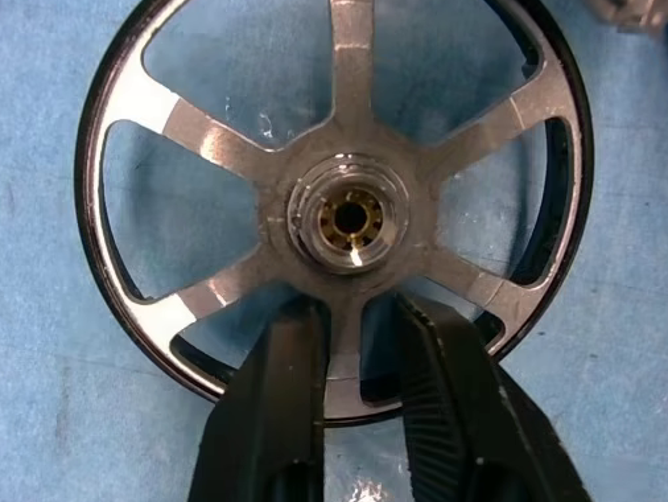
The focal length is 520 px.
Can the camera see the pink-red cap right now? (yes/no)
no
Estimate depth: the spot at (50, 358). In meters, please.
roughly 0.111 m
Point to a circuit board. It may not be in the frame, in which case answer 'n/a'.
n/a
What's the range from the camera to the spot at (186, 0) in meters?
roughly 0.086 m
